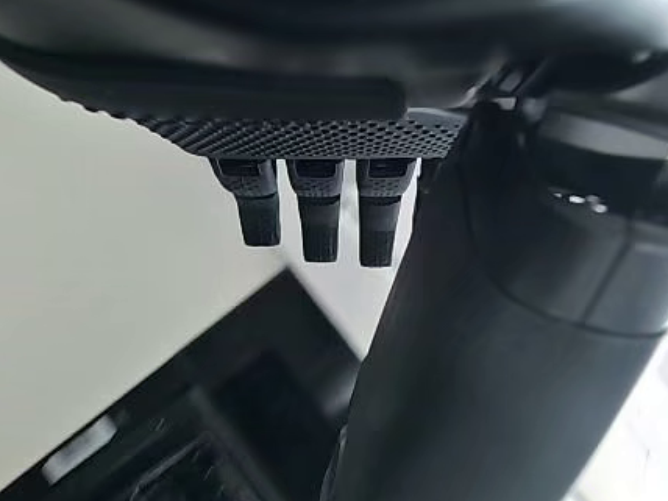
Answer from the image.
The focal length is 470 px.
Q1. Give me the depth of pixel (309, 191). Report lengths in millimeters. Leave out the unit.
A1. 148

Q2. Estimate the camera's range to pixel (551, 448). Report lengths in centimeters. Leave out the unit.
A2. 7.3

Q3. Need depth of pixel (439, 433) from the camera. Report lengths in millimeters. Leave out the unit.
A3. 77

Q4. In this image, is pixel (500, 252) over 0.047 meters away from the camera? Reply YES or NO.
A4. YES

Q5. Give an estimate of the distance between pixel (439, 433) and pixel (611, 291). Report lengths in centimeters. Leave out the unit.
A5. 3.6

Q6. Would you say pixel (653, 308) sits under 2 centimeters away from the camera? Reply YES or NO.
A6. NO

